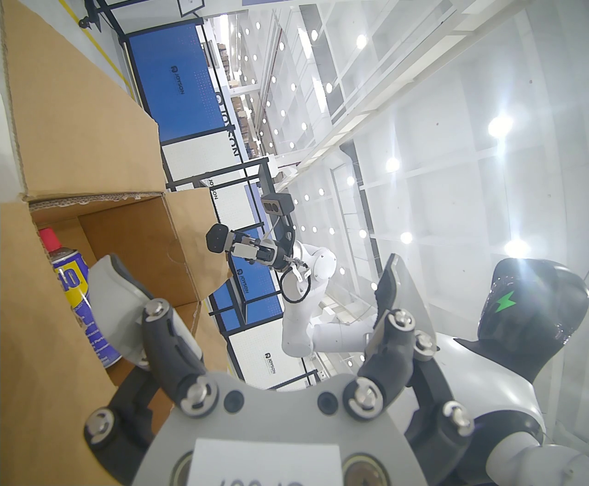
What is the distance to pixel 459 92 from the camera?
3.56 m

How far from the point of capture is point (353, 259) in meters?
7.14

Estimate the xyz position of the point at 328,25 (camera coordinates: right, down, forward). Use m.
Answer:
(1.074, -5.094, 4.743)

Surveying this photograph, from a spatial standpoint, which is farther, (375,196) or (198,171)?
(375,196)

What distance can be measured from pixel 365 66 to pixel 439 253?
4369 millimetres

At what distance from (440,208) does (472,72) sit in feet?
7.79

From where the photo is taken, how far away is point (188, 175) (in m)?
2.86

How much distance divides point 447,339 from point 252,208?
282.4 cm

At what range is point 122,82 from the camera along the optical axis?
7.827 feet

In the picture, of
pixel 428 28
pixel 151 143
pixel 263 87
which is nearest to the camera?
pixel 151 143

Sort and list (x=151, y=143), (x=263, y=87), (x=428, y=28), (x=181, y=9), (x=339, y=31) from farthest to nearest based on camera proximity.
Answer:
(x=263, y=87)
(x=339, y=31)
(x=428, y=28)
(x=181, y=9)
(x=151, y=143)

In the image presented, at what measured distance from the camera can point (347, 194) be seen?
6.63 metres

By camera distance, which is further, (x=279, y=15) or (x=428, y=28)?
(x=279, y=15)

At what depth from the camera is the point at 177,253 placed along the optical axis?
42.6 centimetres

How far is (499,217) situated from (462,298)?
1.78 meters

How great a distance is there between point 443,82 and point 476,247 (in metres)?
3.12

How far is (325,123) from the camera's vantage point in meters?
6.13

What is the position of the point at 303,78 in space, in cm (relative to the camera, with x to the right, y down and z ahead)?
(60.2, -463.2, 588.8)

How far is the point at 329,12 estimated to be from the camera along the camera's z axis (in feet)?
14.85

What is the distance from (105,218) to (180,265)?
153 millimetres

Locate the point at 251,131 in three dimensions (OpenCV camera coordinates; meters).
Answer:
(-1.036, -4.020, 7.611)

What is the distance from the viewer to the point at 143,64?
2634mm

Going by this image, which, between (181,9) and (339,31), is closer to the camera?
(181,9)
